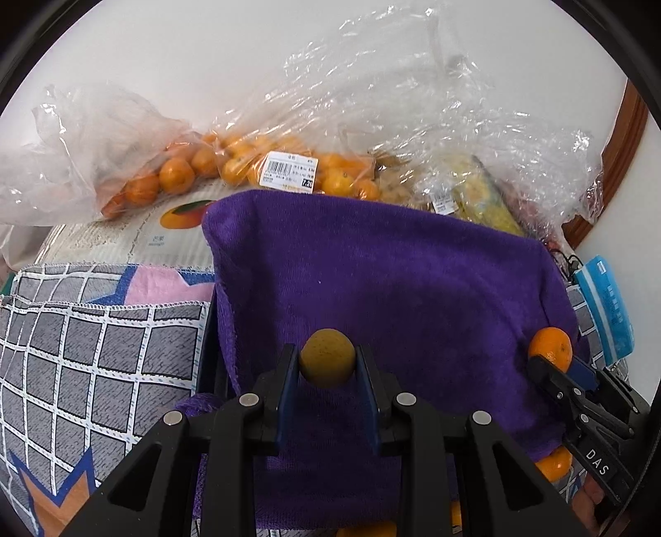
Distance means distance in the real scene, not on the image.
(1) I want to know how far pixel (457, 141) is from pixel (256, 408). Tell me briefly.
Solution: About 11.6in, straight-line.
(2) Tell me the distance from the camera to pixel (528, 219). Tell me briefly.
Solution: Somewhere near 9.2in.
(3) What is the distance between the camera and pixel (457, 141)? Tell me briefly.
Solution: It's 8.5in away.
